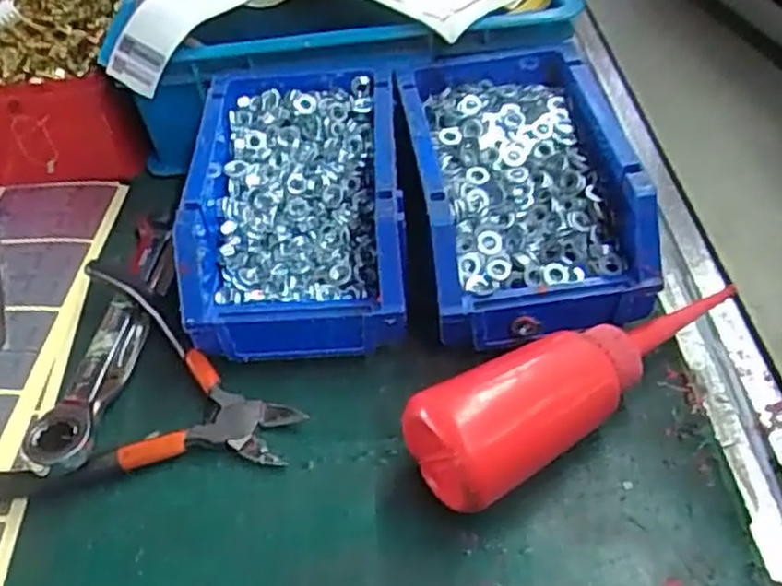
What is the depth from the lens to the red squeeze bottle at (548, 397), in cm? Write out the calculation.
Opposite edges: (407, 450), (735, 287)
Real size across the view ≈ 15.7 cm
Apparent size = √((735 − 407)² + (450 − 287)²) = 366 px
Focal length ≈ 730 px
Distance from the camera = focal length × real size ÷ apparent size = 730 × 15.7 ÷ 366 = 31.3 cm
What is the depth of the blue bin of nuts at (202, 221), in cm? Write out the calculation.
Opposite edges: (289, 70), (289, 357)
Real size across the view ≈ 15.0 cm
Apparent size = 357 − 70 = 287 px
Distance from the camera = focal length × real size ÷ apparent size = 730 × 15.0 ÷ 287 = 38.2 cm
